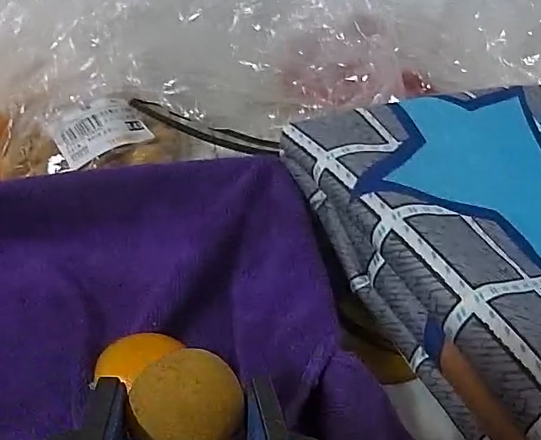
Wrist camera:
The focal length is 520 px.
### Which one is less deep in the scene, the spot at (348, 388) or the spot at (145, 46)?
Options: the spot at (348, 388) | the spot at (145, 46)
the spot at (348, 388)

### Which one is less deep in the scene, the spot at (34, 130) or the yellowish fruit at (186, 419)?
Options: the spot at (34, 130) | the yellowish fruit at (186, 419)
the yellowish fruit at (186, 419)

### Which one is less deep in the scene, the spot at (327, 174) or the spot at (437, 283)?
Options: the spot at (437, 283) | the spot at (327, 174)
the spot at (437, 283)

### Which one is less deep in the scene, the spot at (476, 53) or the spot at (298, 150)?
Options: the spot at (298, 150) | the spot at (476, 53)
the spot at (298, 150)

